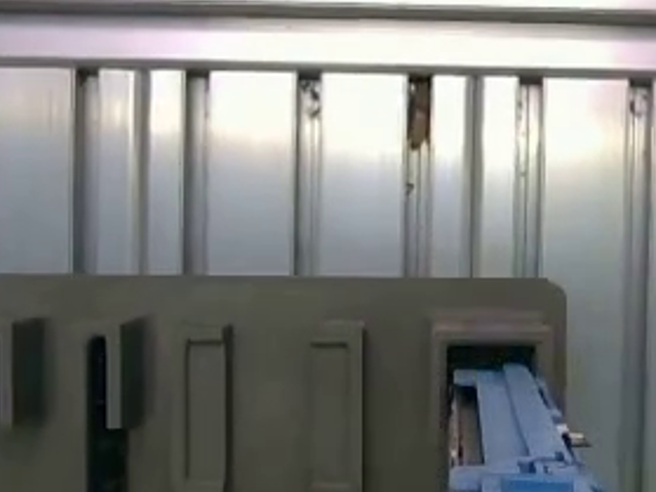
Pixel (558, 314) is at a depth of 32.4 cm.
Relative to the camera, pixel (15, 427) sits at a depth of 34.8 cm.
Measured from the camera, pixel (518, 50) is 33.2 cm away.
From where the picture was taken, pixel (393, 194) is about 33.8 cm away.
